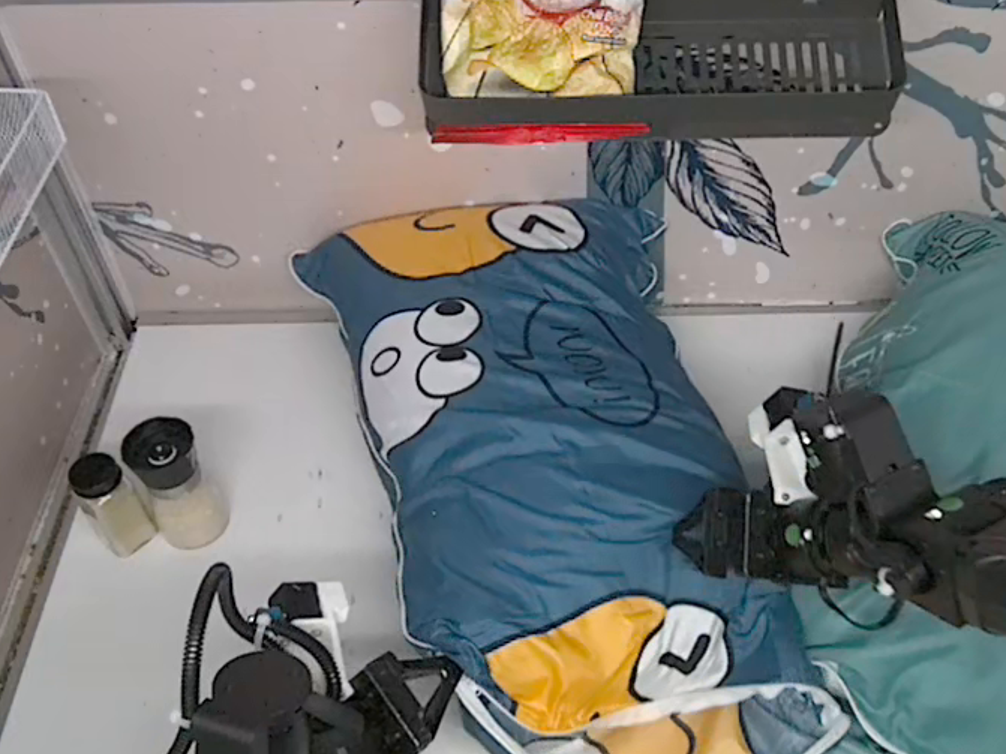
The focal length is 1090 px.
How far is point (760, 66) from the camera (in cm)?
108.3
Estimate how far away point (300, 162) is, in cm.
113.1
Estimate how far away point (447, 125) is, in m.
0.931
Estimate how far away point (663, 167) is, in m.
1.158
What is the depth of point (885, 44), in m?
0.942
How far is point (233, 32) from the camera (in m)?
1.024
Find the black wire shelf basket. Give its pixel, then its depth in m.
(673, 56), 1.078 m
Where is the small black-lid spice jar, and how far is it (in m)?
(95, 478), 0.975 m
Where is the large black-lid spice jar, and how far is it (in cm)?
(159, 450), 97.1 cm
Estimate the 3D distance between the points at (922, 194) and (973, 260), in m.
0.122
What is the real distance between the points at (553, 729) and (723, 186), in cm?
62.0
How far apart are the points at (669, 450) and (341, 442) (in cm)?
37.2
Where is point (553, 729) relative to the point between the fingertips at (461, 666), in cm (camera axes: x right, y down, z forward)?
6.9, 5.2, 1.7
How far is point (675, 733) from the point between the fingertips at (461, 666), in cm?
20.9
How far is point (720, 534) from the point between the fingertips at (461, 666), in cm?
21.8
